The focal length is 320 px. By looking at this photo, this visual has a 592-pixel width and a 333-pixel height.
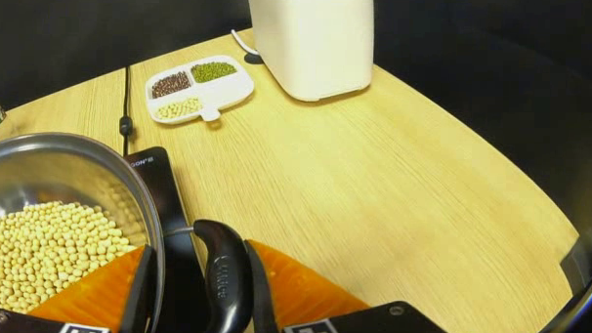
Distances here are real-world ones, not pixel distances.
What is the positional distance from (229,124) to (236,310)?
0.315 meters

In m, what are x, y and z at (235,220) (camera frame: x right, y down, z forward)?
(-0.053, 0.057, 0.285)

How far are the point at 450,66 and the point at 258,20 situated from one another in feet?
1.949

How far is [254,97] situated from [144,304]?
1.216 ft

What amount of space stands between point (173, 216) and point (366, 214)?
16.7cm

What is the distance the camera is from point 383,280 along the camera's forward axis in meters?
0.235

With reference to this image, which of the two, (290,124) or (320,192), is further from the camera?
(290,124)

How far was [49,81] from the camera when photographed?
549 mm

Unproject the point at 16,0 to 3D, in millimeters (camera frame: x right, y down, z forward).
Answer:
(-563, -385, 370)

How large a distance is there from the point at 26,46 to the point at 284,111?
2.009 ft

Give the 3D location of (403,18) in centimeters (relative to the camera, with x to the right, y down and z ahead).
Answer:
(33.6, -43.3, 76.0)

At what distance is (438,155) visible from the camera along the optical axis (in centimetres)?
32.3

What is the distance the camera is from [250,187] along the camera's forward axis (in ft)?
1.027

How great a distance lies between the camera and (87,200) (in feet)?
0.668

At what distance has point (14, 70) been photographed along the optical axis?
47.8cm

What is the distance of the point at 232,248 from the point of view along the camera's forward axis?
0.432 ft

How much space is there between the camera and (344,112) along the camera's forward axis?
15.09 inches

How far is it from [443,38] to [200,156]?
729 mm

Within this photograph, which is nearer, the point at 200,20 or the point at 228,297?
the point at 228,297

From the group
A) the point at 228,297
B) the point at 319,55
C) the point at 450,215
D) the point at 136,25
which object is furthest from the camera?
the point at 136,25

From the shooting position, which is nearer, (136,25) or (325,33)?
(325,33)

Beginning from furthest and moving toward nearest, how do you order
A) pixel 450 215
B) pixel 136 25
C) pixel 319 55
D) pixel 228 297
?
pixel 136 25, pixel 319 55, pixel 450 215, pixel 228 297

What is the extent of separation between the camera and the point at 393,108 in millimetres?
381
